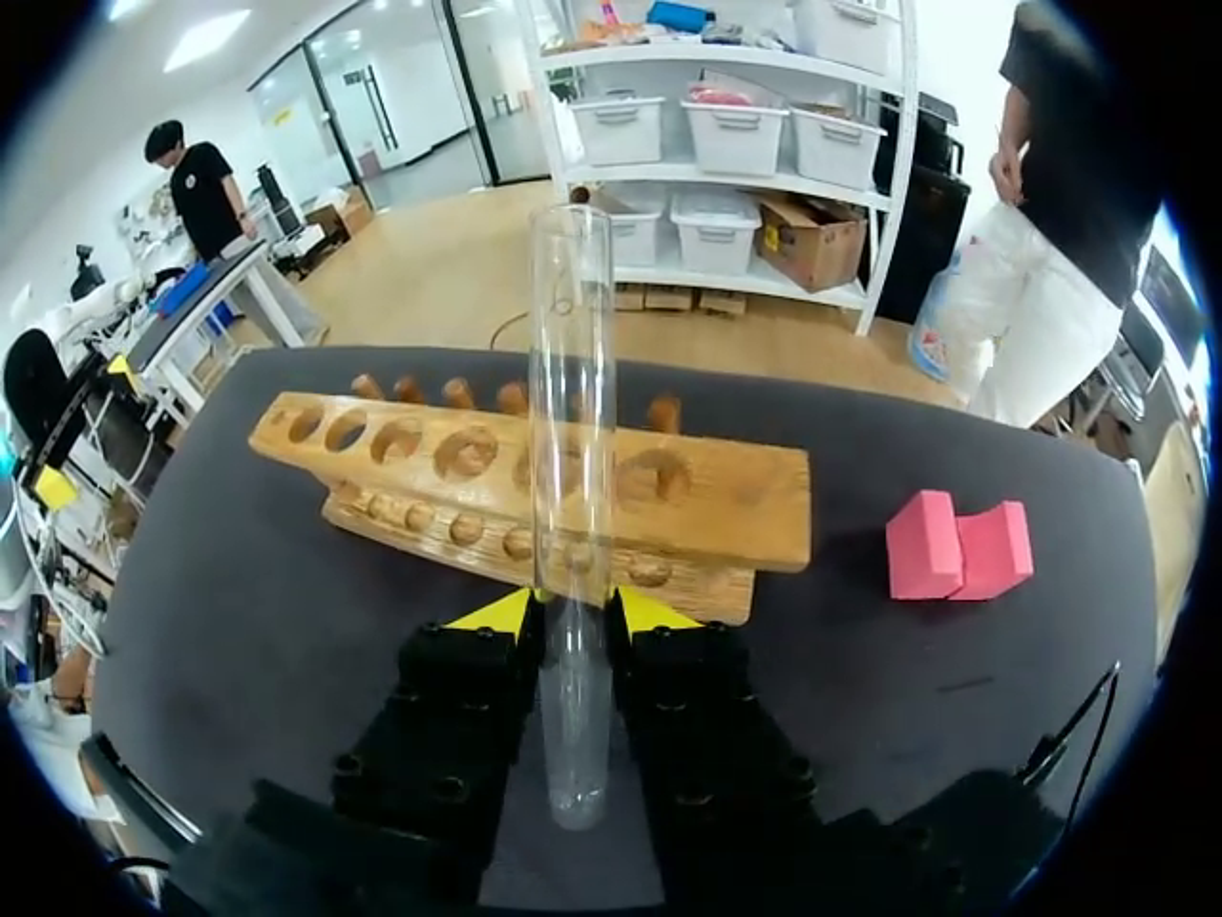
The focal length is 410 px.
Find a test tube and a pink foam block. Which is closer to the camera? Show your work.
Test tube: at (569, 237), depth ~ 9.9 cm
Pink foam block: at (923, 533), depth ~ 12.9 cm
Depths: 9.9 < 12.9
Answer: test tube
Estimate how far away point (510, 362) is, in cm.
27.5
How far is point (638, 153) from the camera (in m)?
1.02
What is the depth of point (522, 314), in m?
1.64
